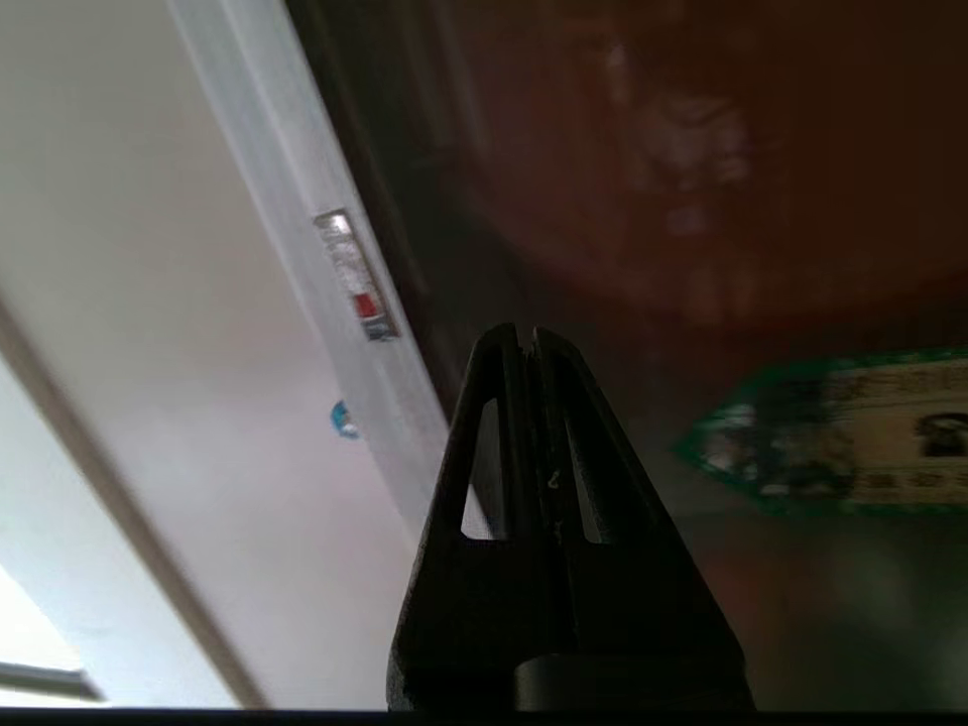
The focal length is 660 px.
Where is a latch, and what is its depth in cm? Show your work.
Pixel: (356, 274)
Endpoints: (327, 212), (386, 340)
Apparent size = sqrt((386 - 327)**2 + (340 - 212)**2) = 141 px
Actual size ~ 8.6 cm
Distance from the camera = focal length * actual size / apparent size = 660 * 8.6 / 141 = 40.3 cm
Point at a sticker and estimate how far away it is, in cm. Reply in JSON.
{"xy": [890, 435], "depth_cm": 34.3}
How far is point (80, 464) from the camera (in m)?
0.979
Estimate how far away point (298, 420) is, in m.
0.811
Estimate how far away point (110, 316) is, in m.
0.835
